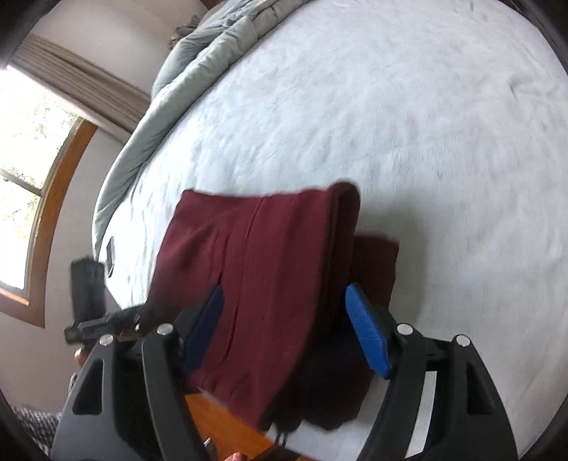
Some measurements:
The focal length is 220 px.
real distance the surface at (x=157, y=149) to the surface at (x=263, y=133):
590 mm
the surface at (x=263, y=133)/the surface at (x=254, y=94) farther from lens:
the surface at (x=254, y=94)
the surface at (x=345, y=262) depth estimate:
143 mm
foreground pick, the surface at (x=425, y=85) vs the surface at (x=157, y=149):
the surface at (x=425, y=85)
